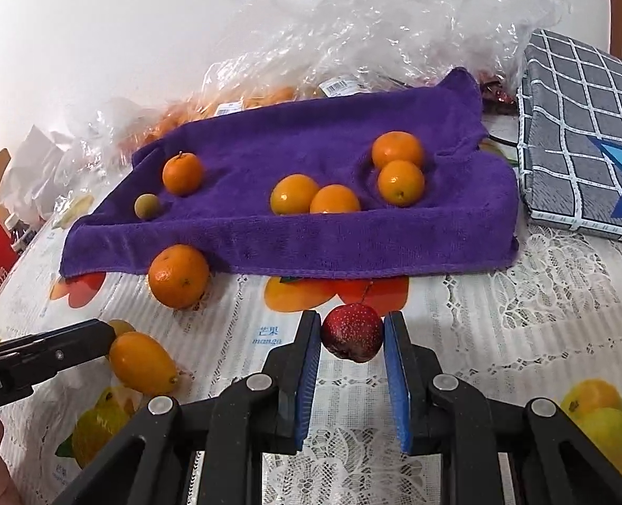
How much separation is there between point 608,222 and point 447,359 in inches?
5.30

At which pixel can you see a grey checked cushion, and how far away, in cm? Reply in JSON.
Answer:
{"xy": [609, 132], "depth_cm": 18.4}

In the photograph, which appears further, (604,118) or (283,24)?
(283,24)

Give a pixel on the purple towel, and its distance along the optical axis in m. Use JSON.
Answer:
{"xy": [292, 243], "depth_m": 0.182}

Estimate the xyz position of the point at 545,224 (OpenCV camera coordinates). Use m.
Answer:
(0.147, -0.016, 0.165)

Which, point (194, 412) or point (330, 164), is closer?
point (194, 412)

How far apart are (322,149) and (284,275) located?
0.158m

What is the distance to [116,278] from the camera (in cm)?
24.0

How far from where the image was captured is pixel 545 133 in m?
0.204

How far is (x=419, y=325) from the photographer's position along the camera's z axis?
151mm

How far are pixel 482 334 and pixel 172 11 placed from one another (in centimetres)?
60.8

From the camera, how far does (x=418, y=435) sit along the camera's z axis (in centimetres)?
6.6

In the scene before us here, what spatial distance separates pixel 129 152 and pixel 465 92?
1.451 feet

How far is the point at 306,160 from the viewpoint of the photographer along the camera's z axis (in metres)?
0.285

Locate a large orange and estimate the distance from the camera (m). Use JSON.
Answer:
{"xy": [178, 275], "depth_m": 0.183}

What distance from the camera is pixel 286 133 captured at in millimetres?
345

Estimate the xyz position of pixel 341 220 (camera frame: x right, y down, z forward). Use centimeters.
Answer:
(1.6, -1.7, 16.7)

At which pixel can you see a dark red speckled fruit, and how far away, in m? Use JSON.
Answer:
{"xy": [351, 337], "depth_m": 0.113}

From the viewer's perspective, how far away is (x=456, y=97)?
0.265 meters

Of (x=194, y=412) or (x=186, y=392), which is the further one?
(x=186, y=392)

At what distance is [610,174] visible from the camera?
15.8cm
